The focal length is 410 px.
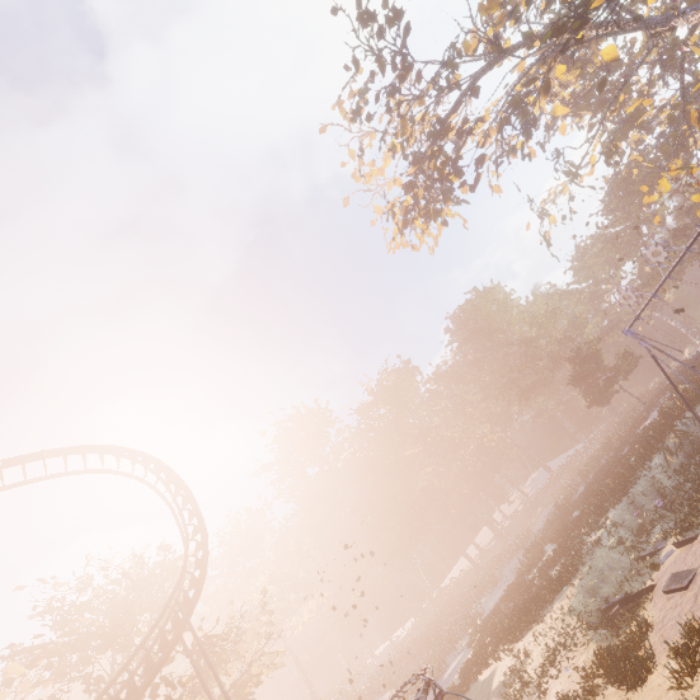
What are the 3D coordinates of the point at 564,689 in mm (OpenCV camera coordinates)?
(6913, 10833, 12977)

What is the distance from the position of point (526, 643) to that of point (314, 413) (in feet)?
190

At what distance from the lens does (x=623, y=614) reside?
14.4 m

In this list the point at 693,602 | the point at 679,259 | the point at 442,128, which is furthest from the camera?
the point at 442,128

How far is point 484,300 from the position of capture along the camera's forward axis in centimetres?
5986

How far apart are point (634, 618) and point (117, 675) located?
1831 cm

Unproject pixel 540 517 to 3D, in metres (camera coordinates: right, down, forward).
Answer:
(29.39, 25.62, 61.54)

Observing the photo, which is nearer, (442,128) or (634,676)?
(634,676)

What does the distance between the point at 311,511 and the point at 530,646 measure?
4625cm

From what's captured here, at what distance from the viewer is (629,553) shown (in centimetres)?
1825

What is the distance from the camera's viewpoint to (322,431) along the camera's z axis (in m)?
72.4

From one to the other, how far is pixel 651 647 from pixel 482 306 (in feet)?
172

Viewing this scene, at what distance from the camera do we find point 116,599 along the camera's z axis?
80.3 ft

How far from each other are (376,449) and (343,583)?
20.9 m

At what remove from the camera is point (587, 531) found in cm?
2268

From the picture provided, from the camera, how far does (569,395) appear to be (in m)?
61.5

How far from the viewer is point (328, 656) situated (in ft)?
261

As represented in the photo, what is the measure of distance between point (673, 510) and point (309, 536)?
59.2m

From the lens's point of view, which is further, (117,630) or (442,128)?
(117,630)

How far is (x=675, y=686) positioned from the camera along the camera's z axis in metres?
8.83

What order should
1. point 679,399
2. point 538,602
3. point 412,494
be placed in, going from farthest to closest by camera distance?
point 412,494
point 679,399
point 538,602

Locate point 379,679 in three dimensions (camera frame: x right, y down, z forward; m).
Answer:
(3.21, 34.09, 43.14)

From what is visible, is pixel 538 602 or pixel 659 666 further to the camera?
pixel 538 602
